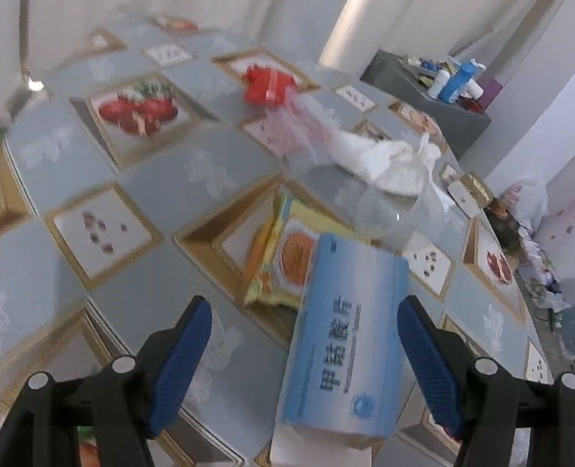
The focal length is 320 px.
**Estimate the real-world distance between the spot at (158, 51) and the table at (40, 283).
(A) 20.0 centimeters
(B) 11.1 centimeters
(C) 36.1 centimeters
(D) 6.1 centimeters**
C

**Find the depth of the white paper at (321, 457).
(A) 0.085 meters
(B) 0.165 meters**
B

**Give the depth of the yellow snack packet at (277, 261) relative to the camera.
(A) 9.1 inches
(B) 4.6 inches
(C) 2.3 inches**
A

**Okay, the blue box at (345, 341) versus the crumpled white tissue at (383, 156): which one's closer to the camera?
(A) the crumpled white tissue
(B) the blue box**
B

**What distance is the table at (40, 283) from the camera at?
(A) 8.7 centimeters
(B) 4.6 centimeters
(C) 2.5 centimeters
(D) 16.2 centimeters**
D

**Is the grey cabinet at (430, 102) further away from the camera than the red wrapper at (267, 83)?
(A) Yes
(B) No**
A

